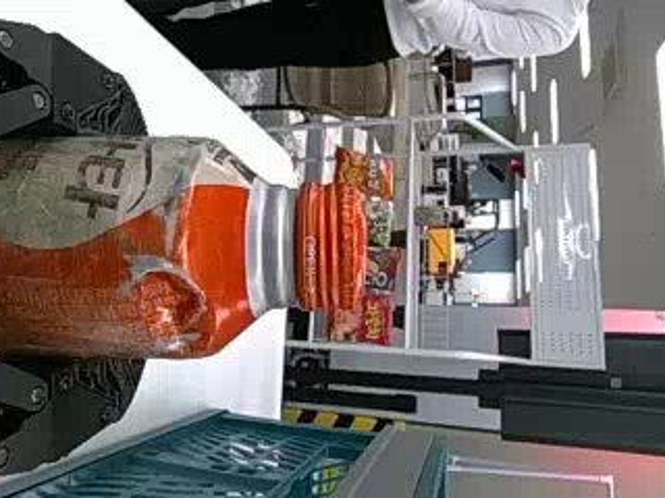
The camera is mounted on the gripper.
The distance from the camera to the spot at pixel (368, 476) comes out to 30 cm.
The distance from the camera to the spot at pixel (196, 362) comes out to 46 cm.
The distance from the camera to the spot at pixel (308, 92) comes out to 203 cm.
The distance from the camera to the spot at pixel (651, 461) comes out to 183 cm.
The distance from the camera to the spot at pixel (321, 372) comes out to 149 cm.
